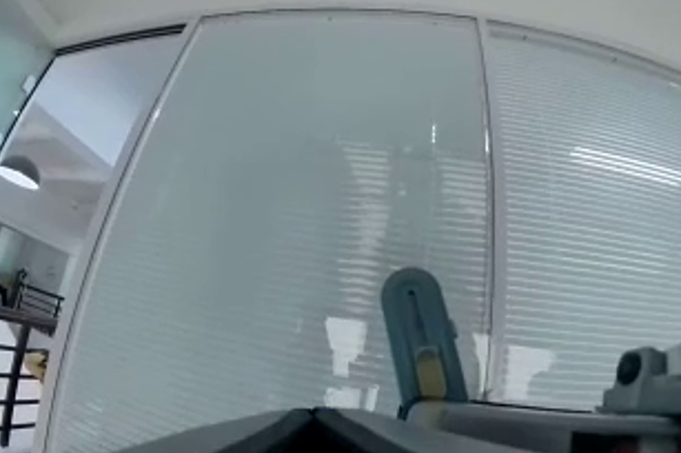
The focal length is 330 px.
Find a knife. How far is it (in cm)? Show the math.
Pixel: (420, 340)
Edges: (389, 345), (454, 330)
Apparent span = sqrt((454 - 389)^2 + (345 - 330)^2) = 67 px
True span ≈ 3.0 cm
Distance = focal length * true span / apparent span = 330 * 3.0 / 67 = 14.8 cm
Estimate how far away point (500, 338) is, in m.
0.706
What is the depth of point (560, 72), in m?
0.922
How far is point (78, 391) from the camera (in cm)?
79.5
